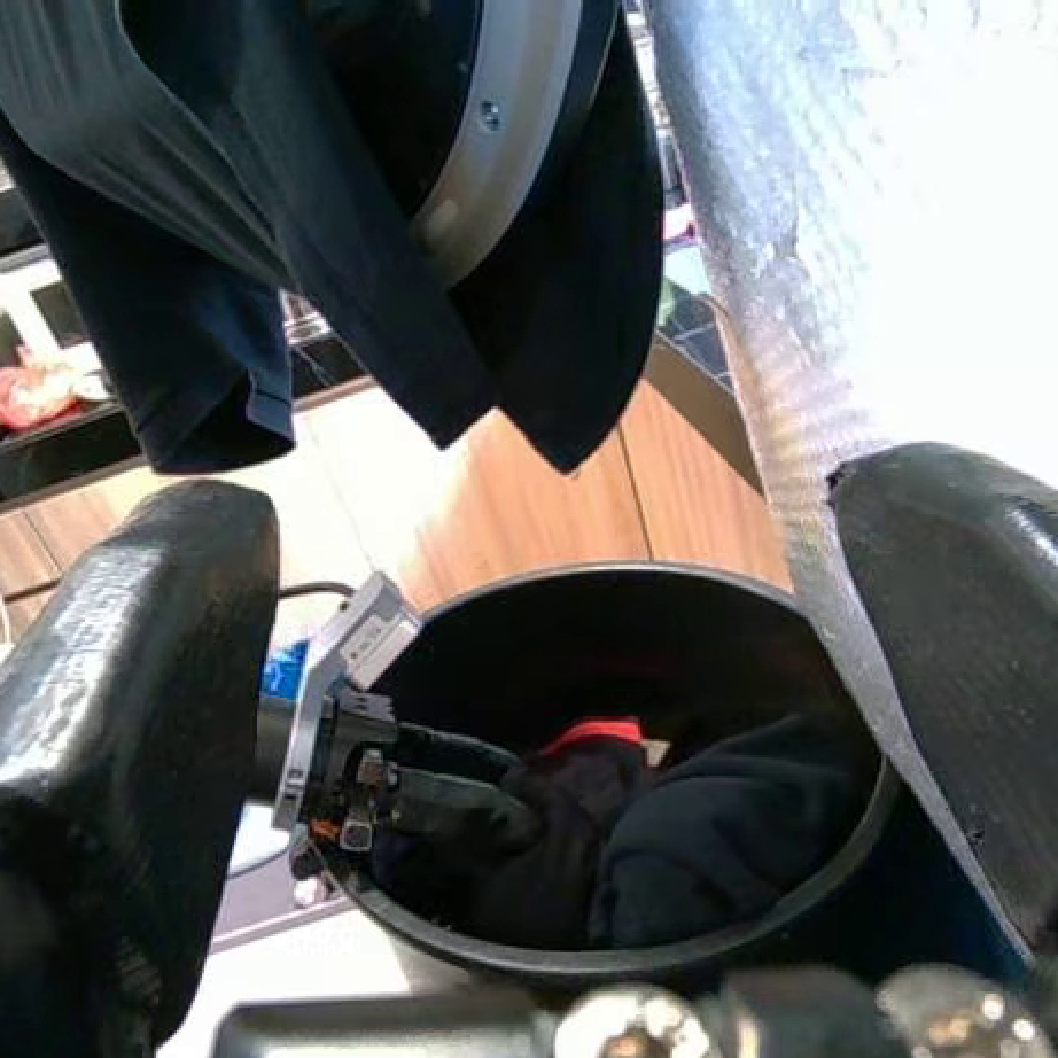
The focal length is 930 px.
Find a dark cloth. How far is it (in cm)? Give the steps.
Position in the image: (749, 815)
Opposite edges: (595, 941), (834, 744)
Apparent span = √((834 − 595)² + (941 − 744)²) = 310 px
Real span ≈ 13.1 cm
Depth = focal length × real span / apparent span = 930 × 13.1 / 310 = 39.3 cm
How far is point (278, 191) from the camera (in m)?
0.358
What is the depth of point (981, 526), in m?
0.073
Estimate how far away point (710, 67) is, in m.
0.305
